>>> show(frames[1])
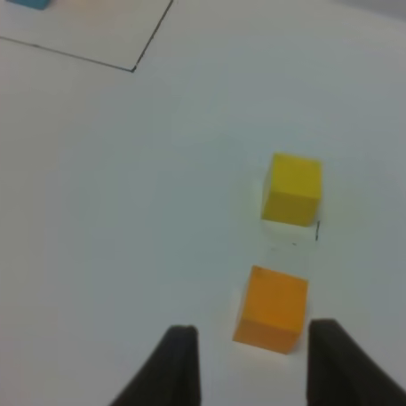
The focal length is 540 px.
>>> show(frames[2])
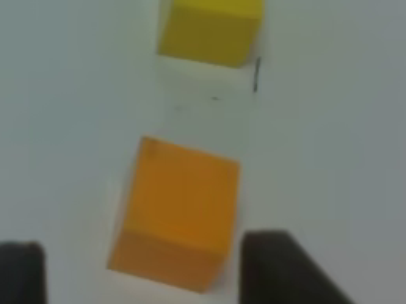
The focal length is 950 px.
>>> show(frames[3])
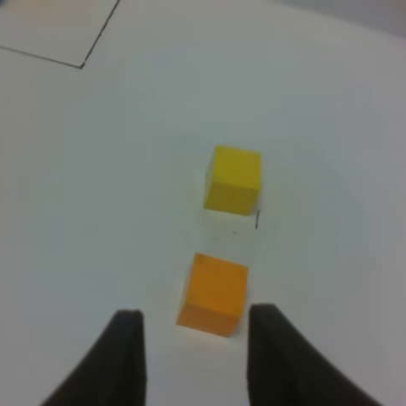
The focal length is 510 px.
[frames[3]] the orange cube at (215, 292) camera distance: 355 millimeters
